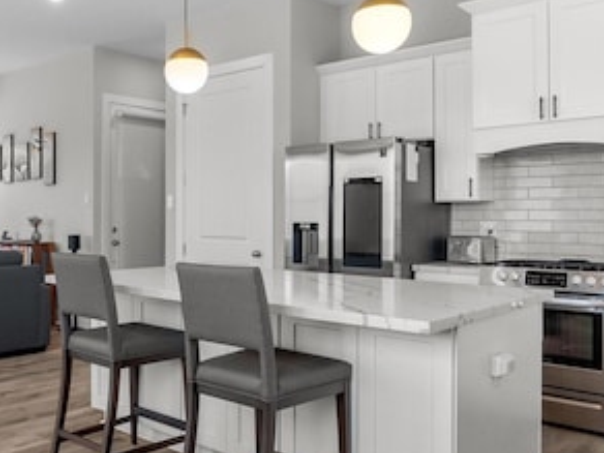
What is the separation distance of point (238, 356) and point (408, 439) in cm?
64

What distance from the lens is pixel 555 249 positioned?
15.4 feet

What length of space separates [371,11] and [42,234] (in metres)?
5.13

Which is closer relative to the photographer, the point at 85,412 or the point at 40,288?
the point at 85,412

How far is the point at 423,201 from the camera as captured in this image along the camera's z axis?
15.6 ft

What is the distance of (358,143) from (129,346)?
2.37 m

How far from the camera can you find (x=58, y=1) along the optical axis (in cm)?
510

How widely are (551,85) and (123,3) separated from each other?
10.1 feet

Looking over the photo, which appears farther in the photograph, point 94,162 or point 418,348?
point 94,162

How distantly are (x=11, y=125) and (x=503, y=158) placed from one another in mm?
5254

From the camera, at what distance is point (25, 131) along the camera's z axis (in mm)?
7181

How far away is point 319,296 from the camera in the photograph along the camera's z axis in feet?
8.57

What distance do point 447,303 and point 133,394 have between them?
156 cm

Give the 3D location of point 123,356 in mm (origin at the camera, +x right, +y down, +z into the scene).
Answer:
(-736, 536, 2756)

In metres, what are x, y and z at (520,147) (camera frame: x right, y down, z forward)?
(1.23, -0.46, 4.39)

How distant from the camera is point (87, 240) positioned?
21.5 ft

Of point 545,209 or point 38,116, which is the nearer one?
point 545,209

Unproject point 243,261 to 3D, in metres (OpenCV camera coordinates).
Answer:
(-0.46, 0.26, 5.22)

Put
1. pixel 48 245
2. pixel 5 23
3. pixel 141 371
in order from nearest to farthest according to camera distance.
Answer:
pixel 141 371
pixel 5 23
pixel 48 245

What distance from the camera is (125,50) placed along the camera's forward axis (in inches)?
266

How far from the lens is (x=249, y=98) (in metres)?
5.17

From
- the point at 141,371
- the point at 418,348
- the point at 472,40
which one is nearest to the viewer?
the point at 418,348

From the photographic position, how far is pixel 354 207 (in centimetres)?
469
